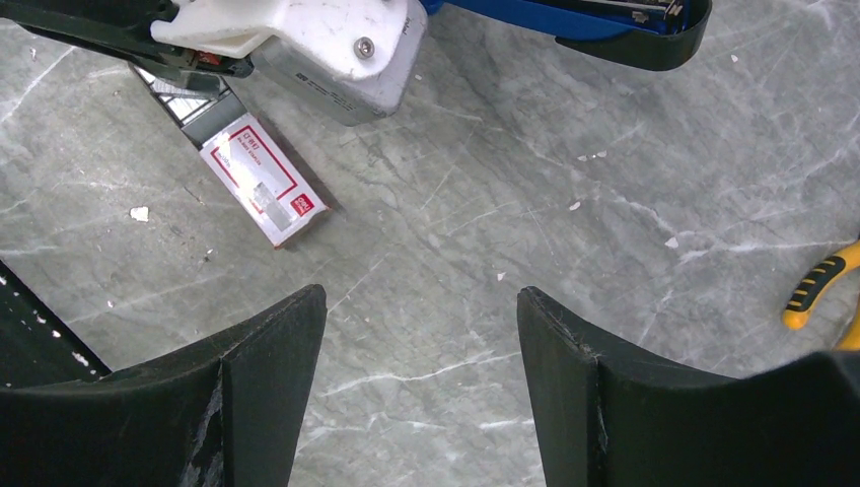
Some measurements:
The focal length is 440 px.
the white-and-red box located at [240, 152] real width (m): 0.036
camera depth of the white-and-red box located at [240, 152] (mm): 240
